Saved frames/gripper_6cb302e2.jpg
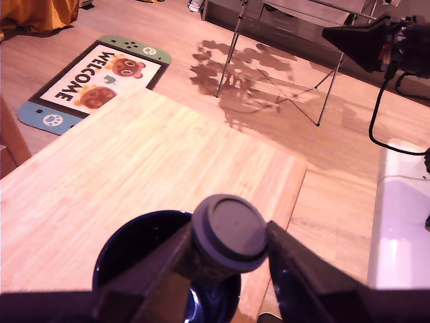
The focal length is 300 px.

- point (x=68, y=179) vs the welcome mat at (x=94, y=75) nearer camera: Point (x=68, y=179)
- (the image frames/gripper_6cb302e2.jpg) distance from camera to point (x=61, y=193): 293 mm
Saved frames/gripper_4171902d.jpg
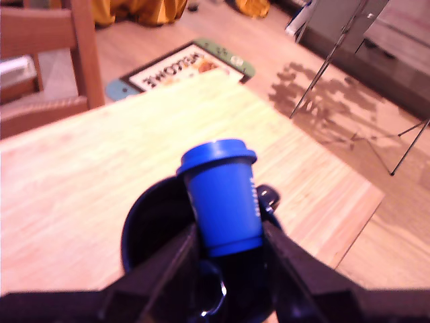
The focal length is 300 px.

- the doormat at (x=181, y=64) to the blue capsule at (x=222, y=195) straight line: 1668 mm
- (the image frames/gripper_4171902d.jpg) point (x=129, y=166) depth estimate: 276 mm
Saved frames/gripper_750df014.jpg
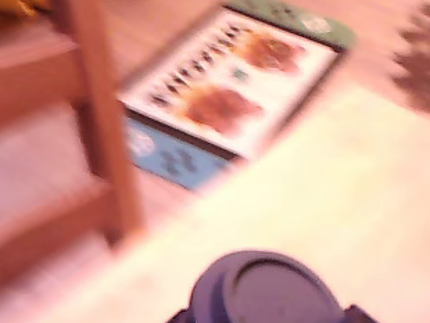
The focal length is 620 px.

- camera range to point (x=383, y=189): 379 mm
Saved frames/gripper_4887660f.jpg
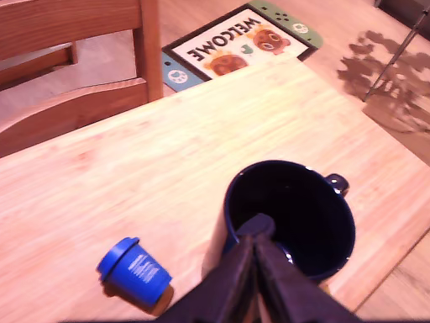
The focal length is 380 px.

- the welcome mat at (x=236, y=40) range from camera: 1714 mm
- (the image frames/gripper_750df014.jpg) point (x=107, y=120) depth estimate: 507 mm
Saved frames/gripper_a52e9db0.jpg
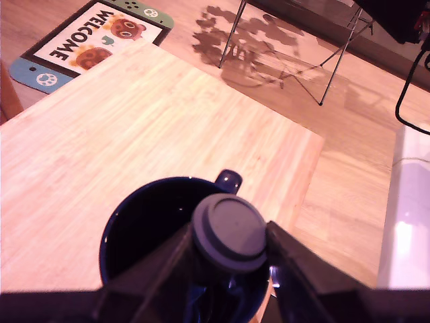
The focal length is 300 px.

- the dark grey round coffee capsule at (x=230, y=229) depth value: 121 mm
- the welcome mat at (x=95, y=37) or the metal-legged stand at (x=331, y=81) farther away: The metal-legged stand
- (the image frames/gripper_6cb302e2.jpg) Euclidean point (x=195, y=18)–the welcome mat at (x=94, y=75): 1056 mm
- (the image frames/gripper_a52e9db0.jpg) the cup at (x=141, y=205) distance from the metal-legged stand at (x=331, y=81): 1779 mm
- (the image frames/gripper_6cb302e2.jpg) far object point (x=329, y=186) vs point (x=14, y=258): Point (x=329, y=186)
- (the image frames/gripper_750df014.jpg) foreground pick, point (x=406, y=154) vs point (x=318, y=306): Point (x=318, y=306)
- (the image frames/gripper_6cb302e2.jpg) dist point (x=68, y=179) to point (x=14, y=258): 86 mm
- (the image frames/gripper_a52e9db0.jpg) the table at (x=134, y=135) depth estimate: 294 mm
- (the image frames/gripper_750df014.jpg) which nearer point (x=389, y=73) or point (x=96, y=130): Point (x=96, y=130)
